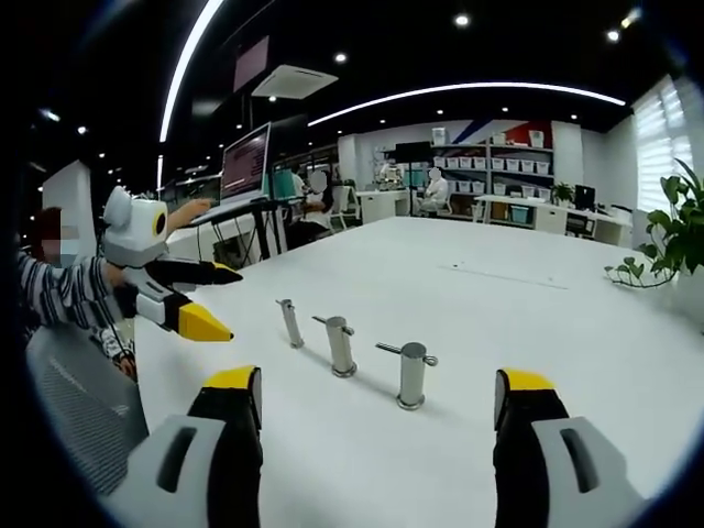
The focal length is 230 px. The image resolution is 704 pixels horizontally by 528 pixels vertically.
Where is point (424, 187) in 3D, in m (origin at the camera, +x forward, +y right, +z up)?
(4.195, 1.105, 1.564)

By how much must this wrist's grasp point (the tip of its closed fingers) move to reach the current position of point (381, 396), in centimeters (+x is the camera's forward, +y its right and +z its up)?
(7.0, 1.0, -5.8)

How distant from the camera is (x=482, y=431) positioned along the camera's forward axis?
14.0 centimetres

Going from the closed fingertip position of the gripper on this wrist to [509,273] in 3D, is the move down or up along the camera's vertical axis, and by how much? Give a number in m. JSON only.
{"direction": "up", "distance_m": 0.052}

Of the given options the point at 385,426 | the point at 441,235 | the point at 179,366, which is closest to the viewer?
the point at 385,426

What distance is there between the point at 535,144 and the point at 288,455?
18.097 feet

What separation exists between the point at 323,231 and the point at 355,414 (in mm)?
2451

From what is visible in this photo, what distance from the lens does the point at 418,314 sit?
32.8 centimetres

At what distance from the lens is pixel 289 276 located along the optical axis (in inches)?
19.50

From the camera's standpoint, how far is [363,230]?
0.911 m

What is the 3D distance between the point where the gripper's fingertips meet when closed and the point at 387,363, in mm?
121

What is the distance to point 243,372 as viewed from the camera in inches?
4.98

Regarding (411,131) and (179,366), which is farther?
(411,131)

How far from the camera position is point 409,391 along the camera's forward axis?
0.573ft

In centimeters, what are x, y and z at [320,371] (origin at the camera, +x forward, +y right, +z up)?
(23.1, -4.9, -11.0)

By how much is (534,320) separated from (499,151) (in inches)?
206.96

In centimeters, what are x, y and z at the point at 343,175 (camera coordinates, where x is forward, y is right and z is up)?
(616.0, -63.6, 262.6)

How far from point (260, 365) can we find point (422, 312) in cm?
23.3

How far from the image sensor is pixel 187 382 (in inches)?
7.59

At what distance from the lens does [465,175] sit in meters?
4.640

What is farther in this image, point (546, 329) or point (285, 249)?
point (285, 249)

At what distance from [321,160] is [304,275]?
6609mm

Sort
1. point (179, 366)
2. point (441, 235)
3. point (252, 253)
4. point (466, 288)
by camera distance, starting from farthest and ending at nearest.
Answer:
point (252, 253) → point (441, 235) → point (466, 288) → point (179, 366)

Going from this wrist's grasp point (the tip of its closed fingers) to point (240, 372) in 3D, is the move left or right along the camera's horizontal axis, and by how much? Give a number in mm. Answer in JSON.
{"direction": "left", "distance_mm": 87}

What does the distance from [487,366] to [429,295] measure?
0.179 meters

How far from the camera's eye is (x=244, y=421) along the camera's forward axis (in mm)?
86

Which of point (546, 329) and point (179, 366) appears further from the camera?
point (546, 329)
